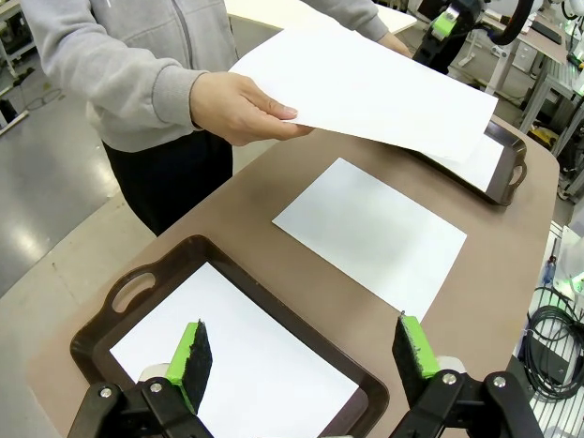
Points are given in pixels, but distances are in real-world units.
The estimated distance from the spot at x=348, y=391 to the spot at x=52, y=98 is 3.160 m.
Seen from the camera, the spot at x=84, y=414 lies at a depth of 0.073 m.
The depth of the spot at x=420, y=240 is 0.570 m.
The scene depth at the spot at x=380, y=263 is 0.544 m.
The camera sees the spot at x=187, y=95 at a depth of 0.349 m.
